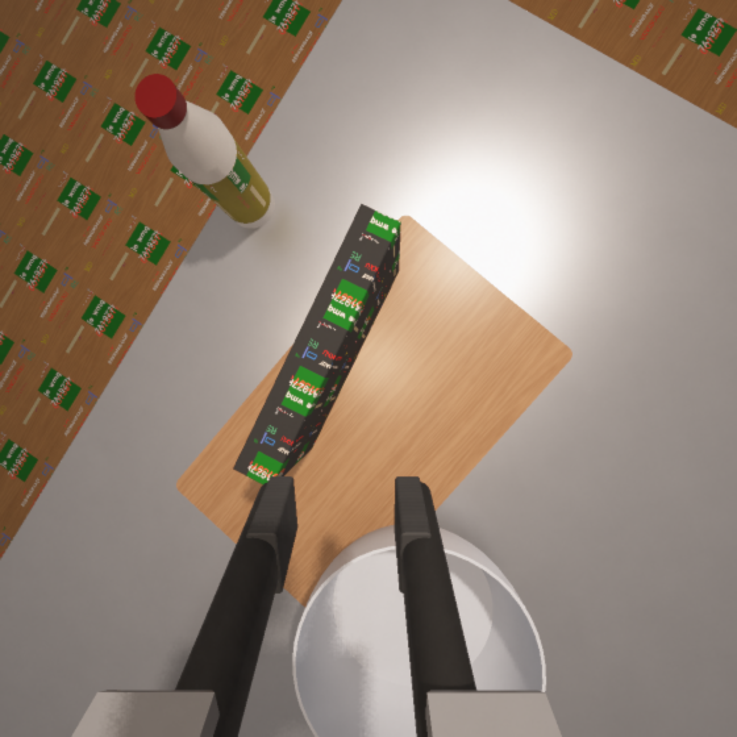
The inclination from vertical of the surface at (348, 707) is 12°.
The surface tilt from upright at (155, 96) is 90°.
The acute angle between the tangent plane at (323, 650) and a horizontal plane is 72°.
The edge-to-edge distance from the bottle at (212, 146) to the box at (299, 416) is 12.6 centimetres.
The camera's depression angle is 86°.
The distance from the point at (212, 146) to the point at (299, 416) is 22.4 centimetres.
